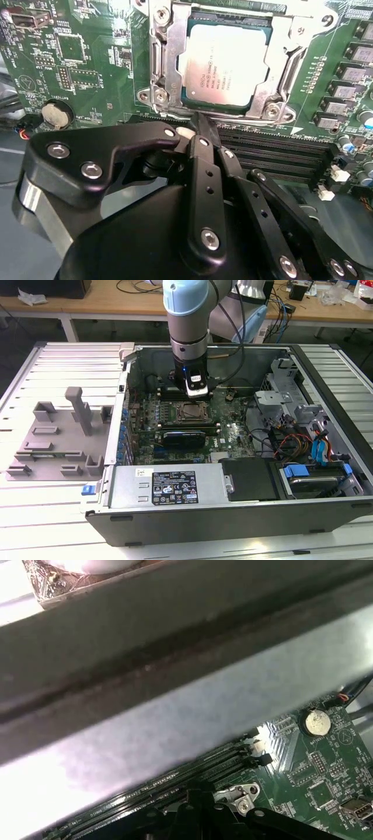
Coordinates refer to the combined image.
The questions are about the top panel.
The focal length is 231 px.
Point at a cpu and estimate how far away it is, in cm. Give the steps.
Pixel: (224, 65)
Edge pixels: (186, 60), (267, 70)
Apparent size = √((267 - 186)² + (70 - 60)²) = 82 px
True size ≈ 4.5 cm
Distance from the camera = focal length × true size / apparent size = 231 × 4.5 / 82 = 12.7 cm
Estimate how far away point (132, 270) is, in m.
0.054
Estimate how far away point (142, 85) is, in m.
0.150
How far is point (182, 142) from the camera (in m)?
0.122
